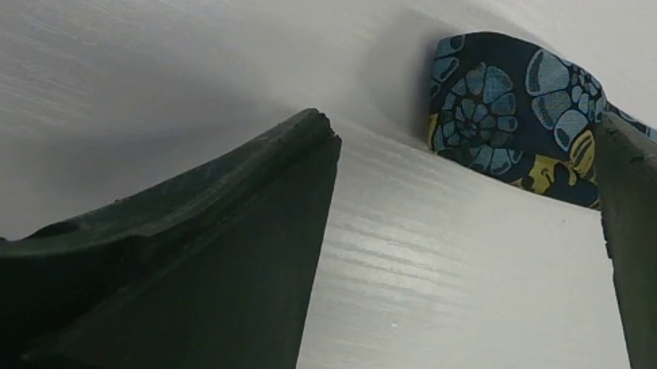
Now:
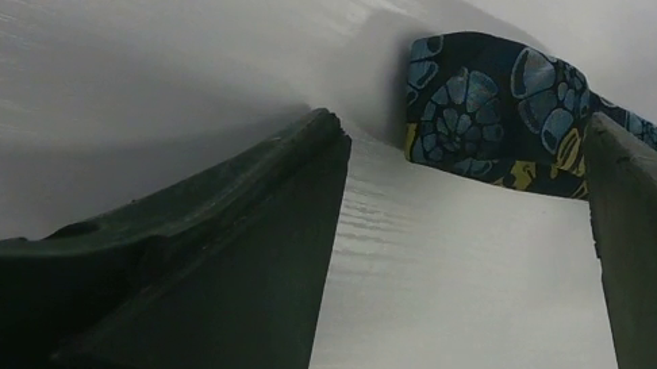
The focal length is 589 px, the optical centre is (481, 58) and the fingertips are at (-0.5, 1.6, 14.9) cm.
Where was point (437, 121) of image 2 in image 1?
[456, 110]
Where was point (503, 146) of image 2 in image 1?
[516, 136]
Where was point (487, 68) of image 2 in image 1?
[503, 64]
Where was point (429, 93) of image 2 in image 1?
[449, 85]
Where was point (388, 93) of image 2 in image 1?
[414, 86]
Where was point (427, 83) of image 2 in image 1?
[449, 76]
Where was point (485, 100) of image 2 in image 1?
[501, 94]
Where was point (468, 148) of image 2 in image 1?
[483, 135]
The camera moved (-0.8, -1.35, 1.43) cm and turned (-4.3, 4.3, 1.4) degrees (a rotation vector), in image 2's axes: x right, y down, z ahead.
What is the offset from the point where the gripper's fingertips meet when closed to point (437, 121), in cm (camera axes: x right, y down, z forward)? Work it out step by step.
In image 1: (456, 110)
Lens distortion: small
Without the rotation = (456, 110) rotated by (4.3, -4.3, -1.4) degrees = (412, 67)
Parallax in y = 67 - 121 = -54 px
Pixels from centre = 67 - 58 = 9 px
Depth = (focal length * move down - pixels from centre * move ahead) / parallax = (589 * (-1.35) - 9 * 1.43) / (-54) = (-795.15 - 12.87) / (-54) = -808.02 / (-54) = 15.0 cm
Right of the camera = (x - centre x) * depth / focal length = (437 - 481) * 15.0 / 589 = -1.1 cm
Down from the camera = (y - centre y) * depth / focal length = (121 - 58) * 15.0 / 589 = 1.6 cm
Offset = (right, down, depth) - fingertips = (-1.1, 1.6, 15.0) - (-0.5, 1.6, 14.9) = (-0.6, 0.0, 0.1) cm
Would closing now pinch that exact spot? yes
